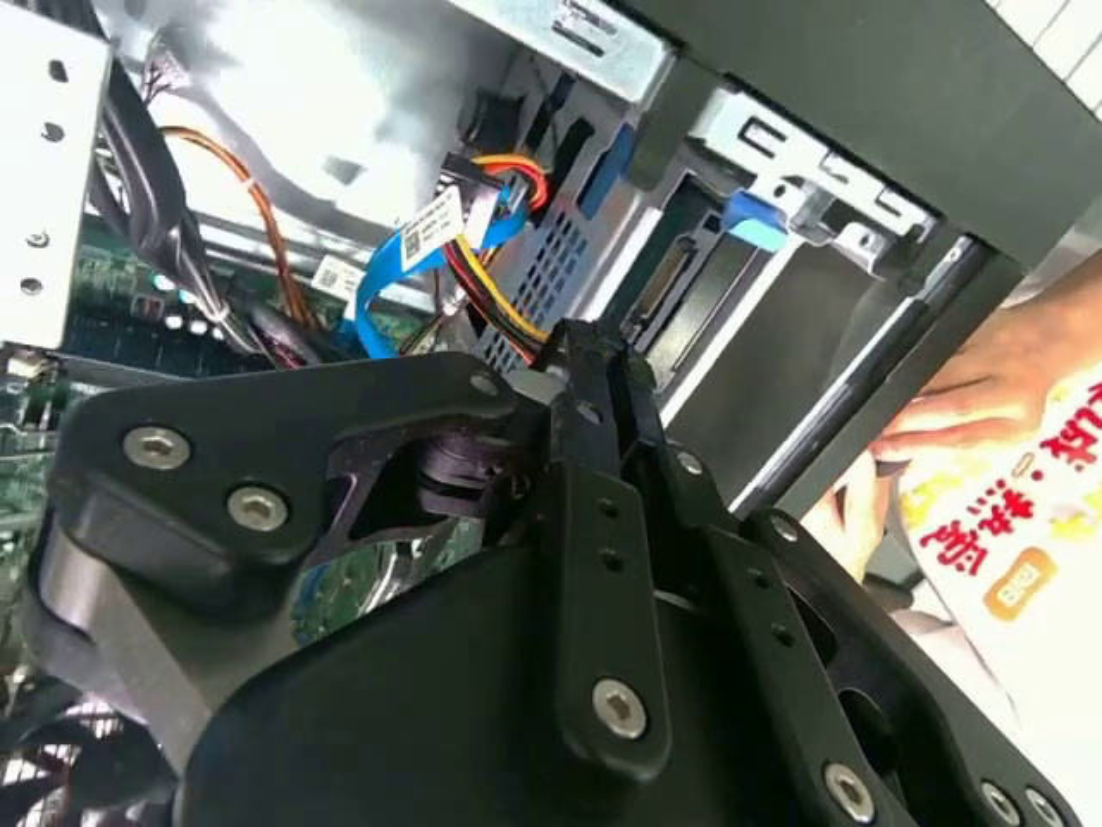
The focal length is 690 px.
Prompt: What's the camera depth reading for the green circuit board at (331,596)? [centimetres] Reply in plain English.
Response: The depth of the green circuit board at (331,596) is 37.3 centimeters.

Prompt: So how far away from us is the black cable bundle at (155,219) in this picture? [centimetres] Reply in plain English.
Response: Measured from the camera, the black cable bundle at (155,219) is 16.2 centimeters away.

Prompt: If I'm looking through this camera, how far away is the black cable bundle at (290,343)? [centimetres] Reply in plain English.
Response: From the look of it, the black cable bundle at (290,343) is 24.7 centimeters from the camera.

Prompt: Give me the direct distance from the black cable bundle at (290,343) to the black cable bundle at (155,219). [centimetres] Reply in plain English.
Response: The actual distance between the black cable bundle at (290,343) and the black cable bundle at (155,219) is close to 8.8 centimeters.

